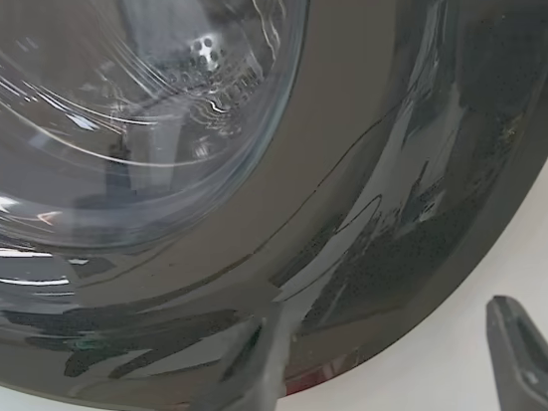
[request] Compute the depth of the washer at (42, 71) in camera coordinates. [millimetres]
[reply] 279 millimeters
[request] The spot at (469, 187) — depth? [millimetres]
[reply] 161 millimeters
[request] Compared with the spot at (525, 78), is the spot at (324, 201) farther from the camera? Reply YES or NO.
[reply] YES
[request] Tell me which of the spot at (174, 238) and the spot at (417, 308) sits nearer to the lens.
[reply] The spot at (417, 308)
